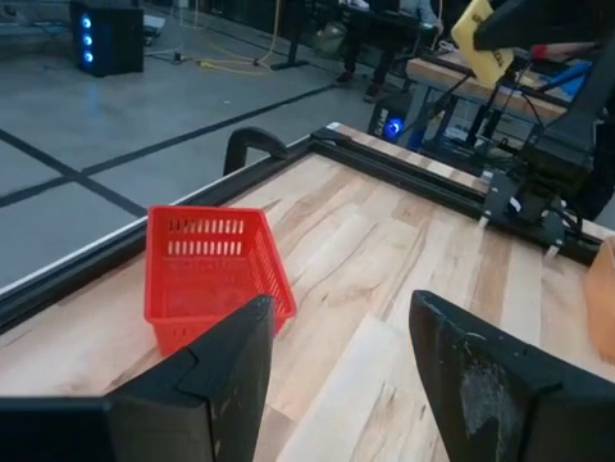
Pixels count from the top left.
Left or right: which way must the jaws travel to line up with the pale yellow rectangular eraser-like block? right
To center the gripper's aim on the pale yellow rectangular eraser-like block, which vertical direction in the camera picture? up
